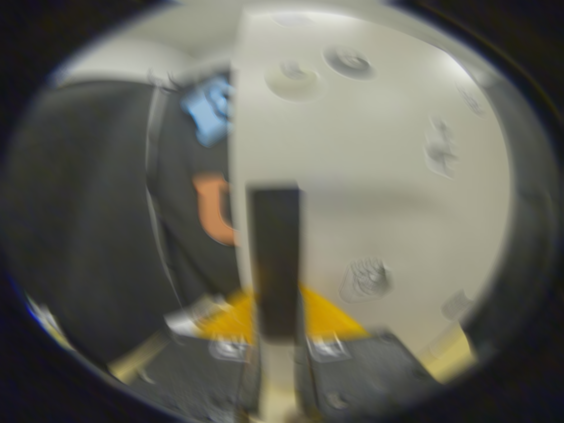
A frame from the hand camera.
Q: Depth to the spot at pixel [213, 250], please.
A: Somewhere near 78.4cm.
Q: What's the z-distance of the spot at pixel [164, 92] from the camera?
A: It's 69.4cm away.
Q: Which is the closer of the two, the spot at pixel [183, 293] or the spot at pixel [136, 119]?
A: The spot at pixel [136, 119] is nearer.
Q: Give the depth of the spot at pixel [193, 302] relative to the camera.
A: I'd say 83.6cm.
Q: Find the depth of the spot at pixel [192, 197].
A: Roughly 77.2cm.
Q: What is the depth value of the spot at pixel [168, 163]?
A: Roughly 76.2cm from the viewpoint.
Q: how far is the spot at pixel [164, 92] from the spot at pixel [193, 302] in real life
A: Looks like 137.7cm.
